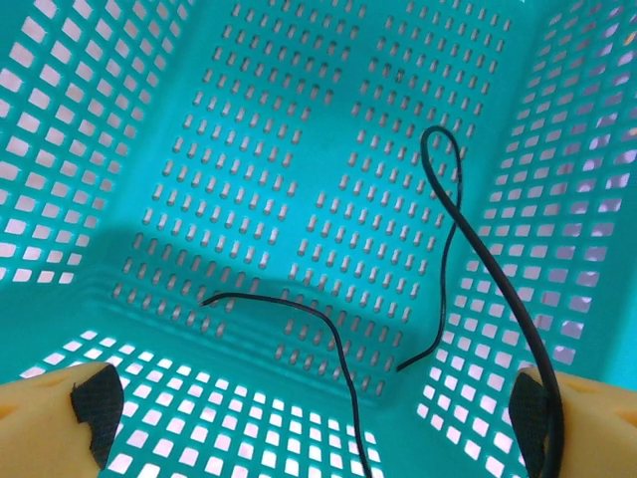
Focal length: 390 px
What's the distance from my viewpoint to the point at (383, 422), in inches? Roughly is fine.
9
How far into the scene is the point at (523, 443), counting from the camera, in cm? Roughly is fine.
9
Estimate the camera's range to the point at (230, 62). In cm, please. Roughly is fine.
24
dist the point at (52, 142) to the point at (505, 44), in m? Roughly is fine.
0.26
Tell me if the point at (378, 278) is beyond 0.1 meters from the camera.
Yes
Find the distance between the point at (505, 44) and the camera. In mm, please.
246
